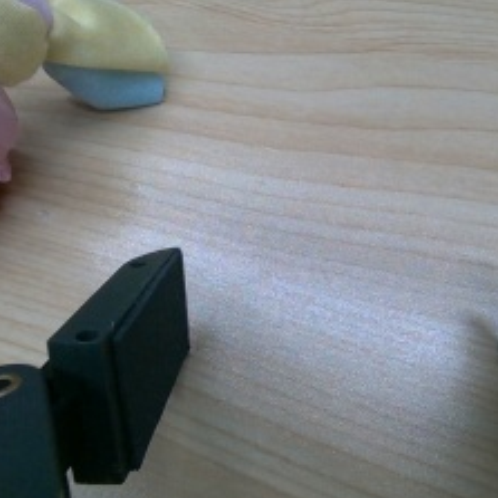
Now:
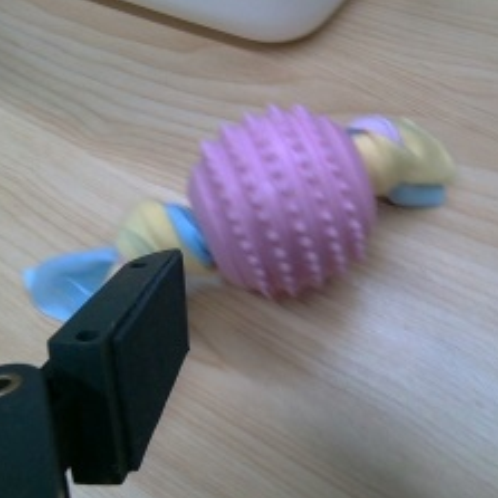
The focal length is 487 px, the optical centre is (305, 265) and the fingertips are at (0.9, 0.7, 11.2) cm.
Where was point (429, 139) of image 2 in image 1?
[115, 8]
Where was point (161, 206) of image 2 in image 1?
out of view
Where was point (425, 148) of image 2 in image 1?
[104, 17]
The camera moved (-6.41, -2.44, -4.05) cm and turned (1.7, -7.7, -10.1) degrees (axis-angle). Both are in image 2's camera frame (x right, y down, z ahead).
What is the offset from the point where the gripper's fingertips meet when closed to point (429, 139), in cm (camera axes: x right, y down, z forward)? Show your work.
Match in image 1: (115, 8)
Lens distortion: small
With the camera's turn undone = (115, 8) rotated by (-1.7, 7.7, 10.1) degrees = (233, 13)
Parallax in x = 233 - 429 = -196 px
Pixels from centre = 233 - 305 = -72 px
Depth = (focal length · move right - pixels from centre · move ahead) / parallax = (487 · (-6.41) - (-72) · (-4.05)) / (-196) = (-3121.67 - 291.6) / (-196) = -3413.27 / (-196) = 17.4 cm
Right of the camera = (x - centre x) · depth / focal length = (429 - 305) · 17.4 / 487 = 4.4 cm
Down from the camera = (y - centre y) · depth / focal length = (139 - 265) · 17.4 / 487 = -4.5 cm
Offset = (right, down, depth) - fingertips = (4.4, -4.5, 17.4) - (0.9, 0.7, 11.2) = (3.5, -5.2, 6.2) cm
If I closed now, would that point be between the fingertips? no
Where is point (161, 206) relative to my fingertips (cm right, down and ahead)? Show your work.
Match in image 1: out of view, so can't triangulate
Depth ≈ 13.8 cm
Right of the camera = (x - centre x) · depth / focal length = (161 - 305) · 13.8 / 487 = -4.1 cm
Down from the camera = (y - centre y) · depth / focal length = (206 - 265) · 13.8 / 487 = -1.7 cm
Offset = (right, down, depth) - fingertips = (-4.1, -1.7, 13.8) - (0.9, 0.7, 11.2) = (-5.0, -2.4, 2.6) cm
If I closed now, would that point be between the fingertips? no
